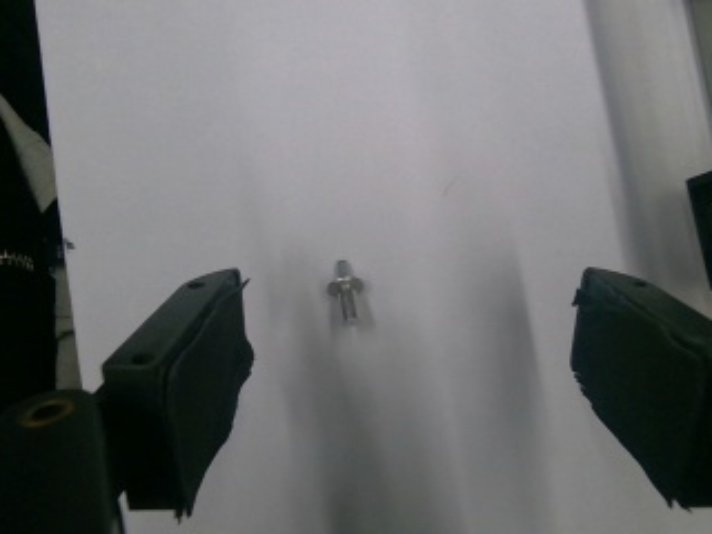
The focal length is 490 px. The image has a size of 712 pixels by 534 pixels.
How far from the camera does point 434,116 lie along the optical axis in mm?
122

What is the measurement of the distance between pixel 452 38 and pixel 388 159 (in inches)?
1.38

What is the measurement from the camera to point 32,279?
0.19 metres

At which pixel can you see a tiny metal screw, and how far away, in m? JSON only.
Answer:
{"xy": [345, 297], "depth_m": 0.119}

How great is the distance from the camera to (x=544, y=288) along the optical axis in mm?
119

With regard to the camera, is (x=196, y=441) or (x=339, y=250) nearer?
(x=196, y=441)

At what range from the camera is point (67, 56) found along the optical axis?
0.13 m

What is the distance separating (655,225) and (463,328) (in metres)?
0.05

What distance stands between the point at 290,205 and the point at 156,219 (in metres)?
0.04

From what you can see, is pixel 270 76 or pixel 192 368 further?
pixel 270 76

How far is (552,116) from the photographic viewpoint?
0.12 meters

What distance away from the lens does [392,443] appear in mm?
121

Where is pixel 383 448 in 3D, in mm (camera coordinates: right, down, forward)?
(7, 46, 121)

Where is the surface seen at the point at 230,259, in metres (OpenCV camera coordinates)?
(-0.032, -0.002, 0.126)

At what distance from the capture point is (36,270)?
0.19 m

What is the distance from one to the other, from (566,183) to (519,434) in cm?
6.4

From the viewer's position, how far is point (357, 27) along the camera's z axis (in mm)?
125
